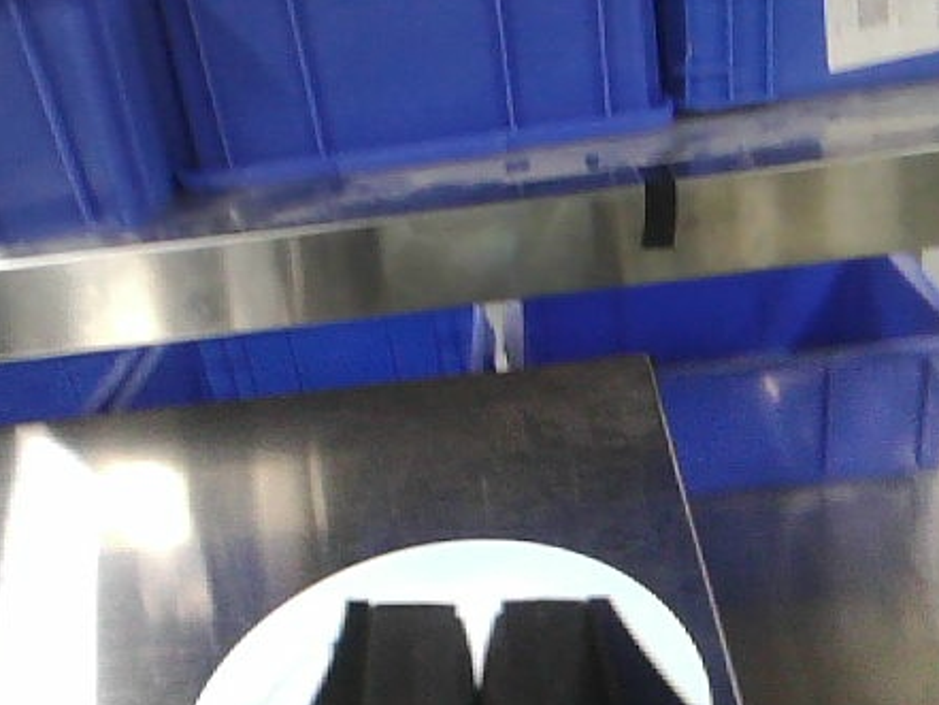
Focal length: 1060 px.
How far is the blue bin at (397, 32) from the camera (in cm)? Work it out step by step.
Real size ≈ 30.4 cm
Opposite edges: (175, 61), (650, 1)
Size in pixels = √((650 - 175)² + (61 - 1)²) = 479 px
Depth = focal length × real size / size in pixels = 1060 × 30.4 / 479 = 67.3 cm
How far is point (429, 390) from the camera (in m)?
0.620
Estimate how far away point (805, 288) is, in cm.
120.4
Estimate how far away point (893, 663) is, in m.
0.953
